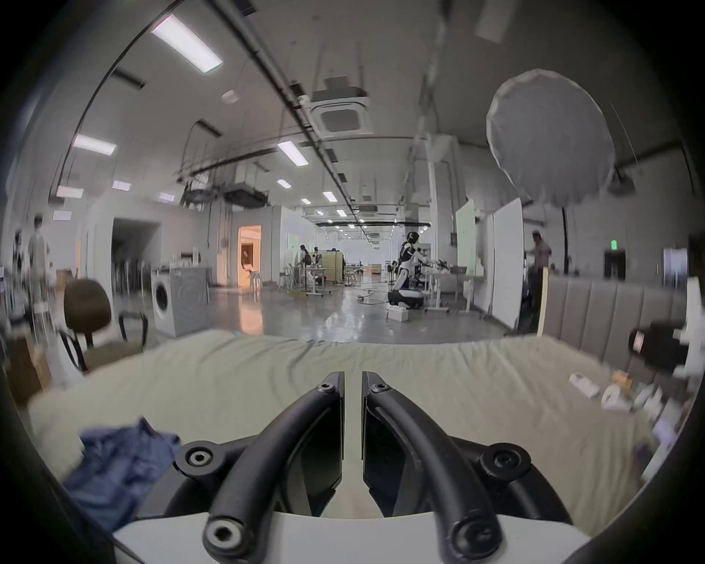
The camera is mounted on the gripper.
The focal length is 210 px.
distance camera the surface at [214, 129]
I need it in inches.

165.0 inches.

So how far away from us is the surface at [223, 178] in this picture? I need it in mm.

6002 millimeters.

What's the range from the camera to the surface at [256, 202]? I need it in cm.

657.8 centimeters.

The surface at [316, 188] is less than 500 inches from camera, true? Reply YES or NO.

YES.

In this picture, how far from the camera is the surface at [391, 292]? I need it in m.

4.091 meters.

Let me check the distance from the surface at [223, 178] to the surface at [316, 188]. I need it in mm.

3595 millimeters.

